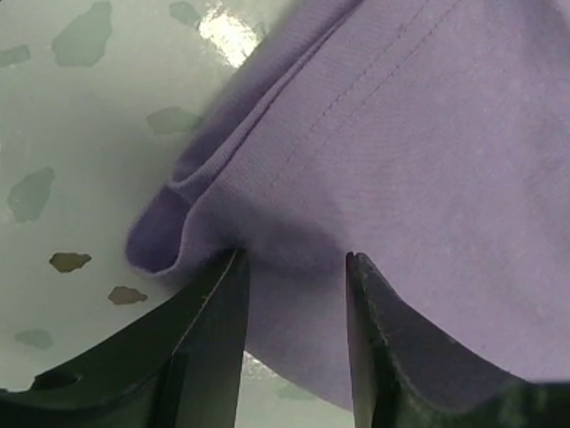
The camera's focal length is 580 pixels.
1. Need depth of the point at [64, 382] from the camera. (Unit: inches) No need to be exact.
3 inches
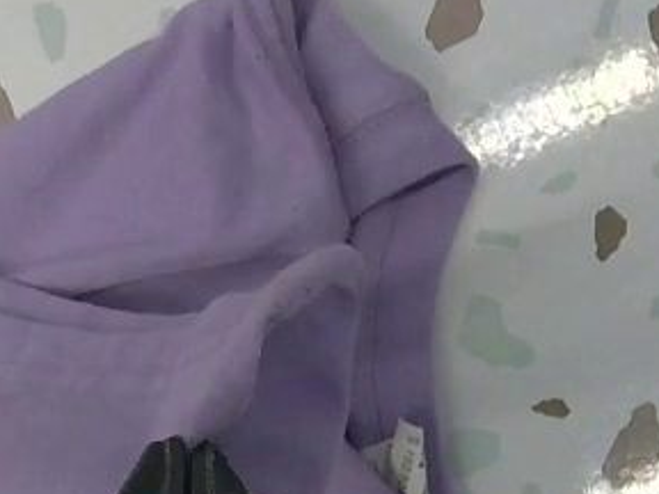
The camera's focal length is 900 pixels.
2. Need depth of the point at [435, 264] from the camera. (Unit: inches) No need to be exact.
9 inches
